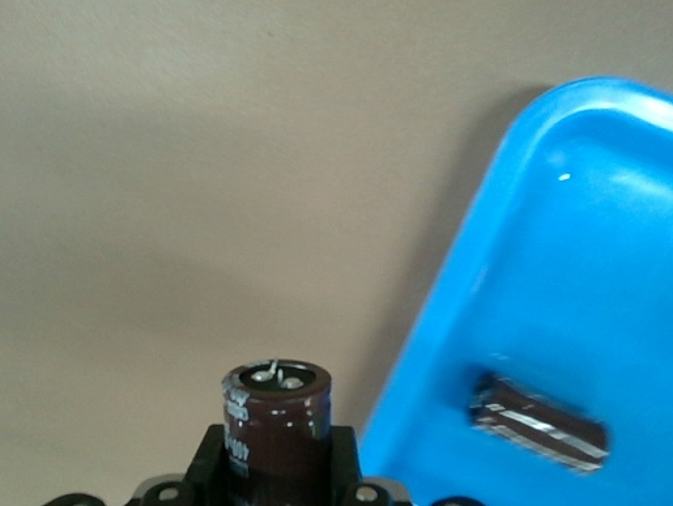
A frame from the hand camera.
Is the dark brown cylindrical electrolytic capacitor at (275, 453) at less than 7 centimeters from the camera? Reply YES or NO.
NO
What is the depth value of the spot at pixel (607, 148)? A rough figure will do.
24 centimeters
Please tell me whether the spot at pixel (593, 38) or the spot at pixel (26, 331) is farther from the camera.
the spot at pixel (26, 331)
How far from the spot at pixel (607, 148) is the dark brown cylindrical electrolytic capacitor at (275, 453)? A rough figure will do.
20 centimeters
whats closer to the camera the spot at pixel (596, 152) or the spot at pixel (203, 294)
the spot at pixel (596, 152)
